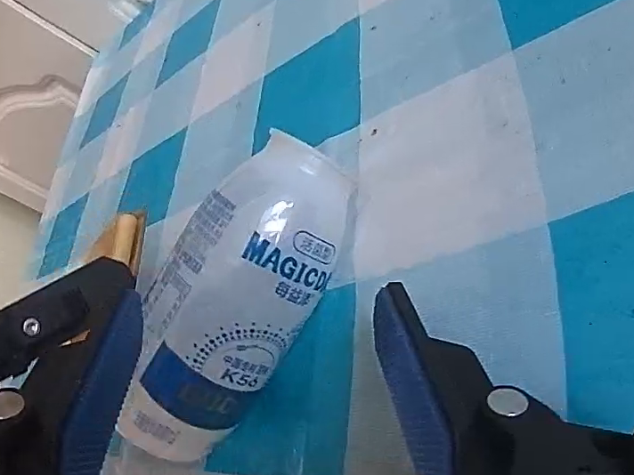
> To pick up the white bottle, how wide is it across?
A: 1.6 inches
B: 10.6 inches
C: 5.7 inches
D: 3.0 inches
A: 1.6 inches
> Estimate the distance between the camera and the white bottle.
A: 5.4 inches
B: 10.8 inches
A: 5.4 inches
